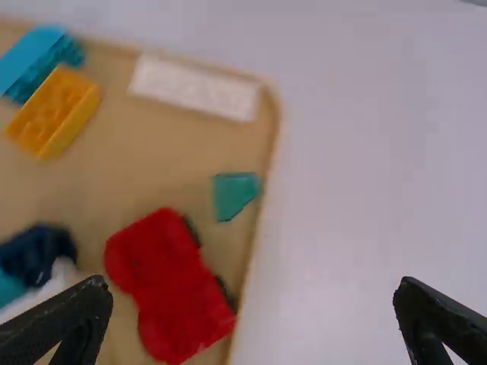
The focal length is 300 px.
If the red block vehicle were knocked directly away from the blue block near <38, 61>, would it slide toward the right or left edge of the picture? right
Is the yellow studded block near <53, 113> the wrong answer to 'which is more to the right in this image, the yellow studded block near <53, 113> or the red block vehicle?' yes
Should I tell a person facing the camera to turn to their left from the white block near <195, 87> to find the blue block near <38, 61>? no
